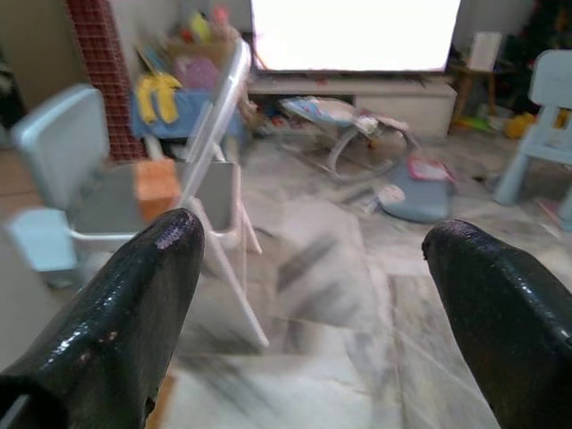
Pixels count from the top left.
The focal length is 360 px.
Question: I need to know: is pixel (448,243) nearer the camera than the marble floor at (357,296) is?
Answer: yes

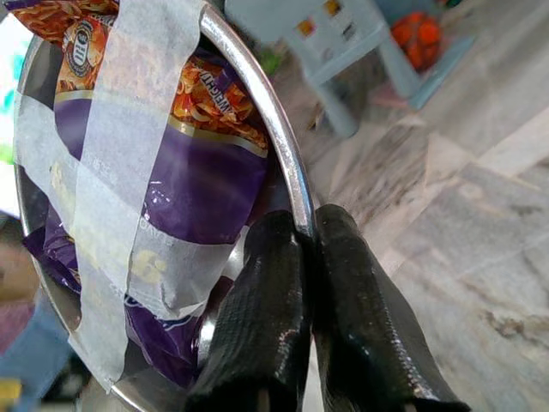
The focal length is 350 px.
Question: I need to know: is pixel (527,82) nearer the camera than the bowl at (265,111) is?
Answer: no

